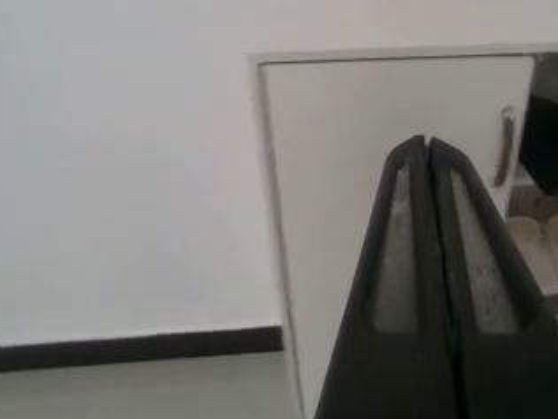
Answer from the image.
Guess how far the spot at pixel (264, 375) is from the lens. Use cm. Around 109.2 cm.
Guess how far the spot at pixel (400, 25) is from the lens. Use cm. Around 47.9 cm.
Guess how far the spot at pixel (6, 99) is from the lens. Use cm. Around 81.4 cm.
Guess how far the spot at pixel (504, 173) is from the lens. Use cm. Around 51.8 cm.
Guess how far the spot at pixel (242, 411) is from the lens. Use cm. Around 105.6 cm.
